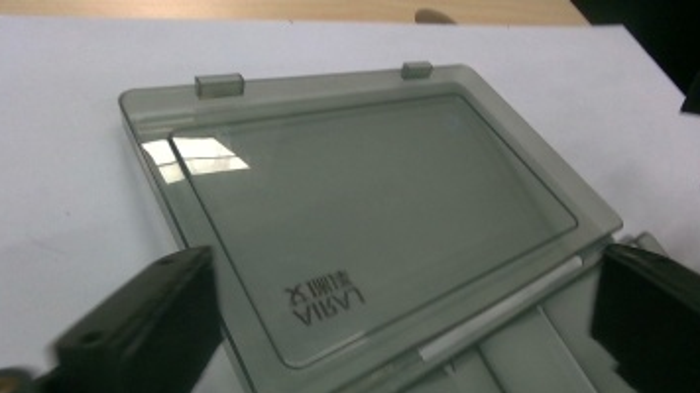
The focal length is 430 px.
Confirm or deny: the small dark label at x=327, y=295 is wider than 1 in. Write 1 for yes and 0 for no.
0
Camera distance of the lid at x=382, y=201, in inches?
Roughly 7.9 in from the viewpoint.
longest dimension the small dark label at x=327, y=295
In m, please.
Approximately 0.027 m.
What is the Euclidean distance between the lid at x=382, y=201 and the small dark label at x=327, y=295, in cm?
Best guess: 5.7 cm.
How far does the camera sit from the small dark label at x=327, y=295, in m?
Around 0.166 m.
